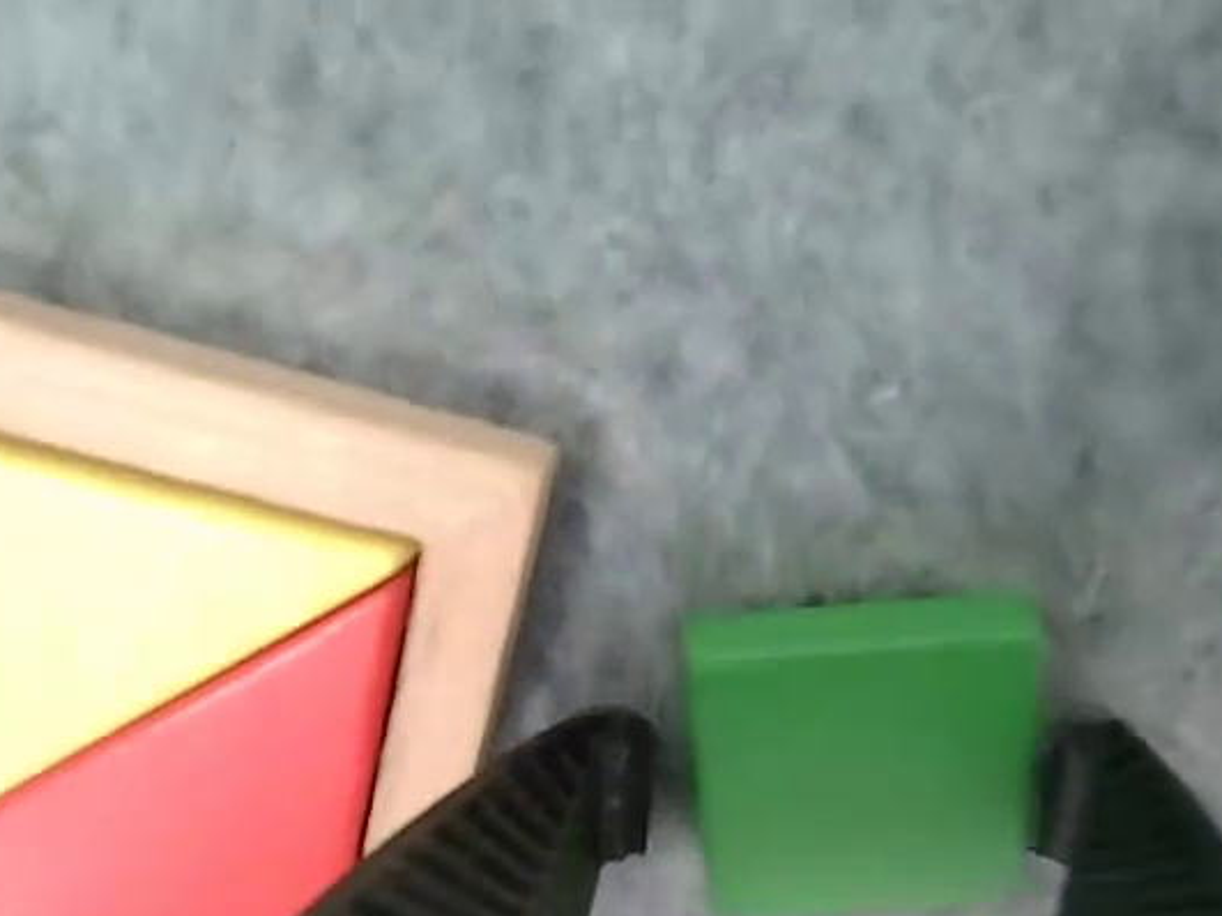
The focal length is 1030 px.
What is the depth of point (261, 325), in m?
0.096
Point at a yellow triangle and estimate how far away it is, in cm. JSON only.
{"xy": [123, 585], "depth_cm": 9.7}
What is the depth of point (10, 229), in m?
0.093
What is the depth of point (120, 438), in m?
0.093
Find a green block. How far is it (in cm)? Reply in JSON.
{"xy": [866, 735], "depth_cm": 10.7}
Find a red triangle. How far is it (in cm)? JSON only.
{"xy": [134, 873], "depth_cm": 10.9}
